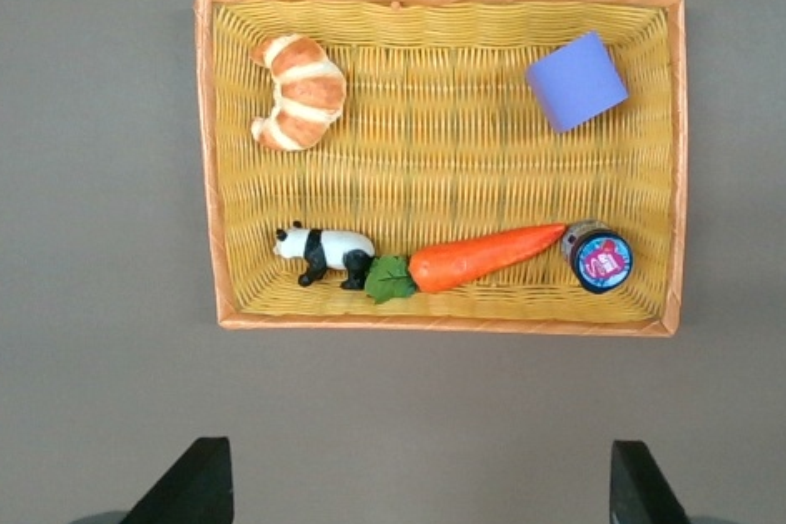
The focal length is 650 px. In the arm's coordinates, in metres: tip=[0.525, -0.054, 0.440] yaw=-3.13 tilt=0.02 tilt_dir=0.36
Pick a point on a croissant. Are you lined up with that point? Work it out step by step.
Croissant: at (310, 82)
Where the gripper would land: (460, 261)
Gap right in the picture ≈ -0.120 m
Gap up in the picture ≈ 0.155 m
Picture right, in the arm's axes = (cos(yaw), sin(yaw)) = (cos(-3.13), sin(-3.13)) = (-1.000, -0.012)
Picture up, in the arm's axes = (-sin(yaw), cos(yaw)) = (0.012, -1.000)
Move = gap right × picture right + gap up × picture up = -0.120 × (-1.000, -0.012) + 0.155 × (0.012, -1.000) = (0.122, -0.154) m
Target = tip + move = (0.525, -0.054) + (0.122, -0.154) = (0.647, -0.208) m
Length of the move = √(0.122² + (-0.154)²) = 0.196 m
Lined up (within 0.02 m)? 0.196 ≥ 0.02, so no
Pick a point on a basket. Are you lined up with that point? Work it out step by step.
Basket: at (443, 152)
Where the gripper would land: (460, 261)
Gap right in the picture ≈ -0.014 m
Gap up in the picture ≈ 0.096 m
Picture right, in the arm's axes = (cos(yaw), sin(yaw)) = (cos(-3.13), sin(-3.13)) = (-1.000, -0.012)
Picture up, in the arm's axes = (-sin(yaw), cos(yaw)) = (0.012, -1.000)
Move = gap right × picture right + gap up × picture up = -0.014 × (-1.000, -0.012) + 0.096 × (0.012, -1.000) = (0.015, -0.096) m
Target = tip + move = (0.525, -0.054) + (0.015, -0.096) = (0.540, -0.150) m
Length of the move = √(0.015² + (-0.096)²) = 0.097 m
Lined up (within 0.02 m)? 0.097 ≥ 0.02, so no
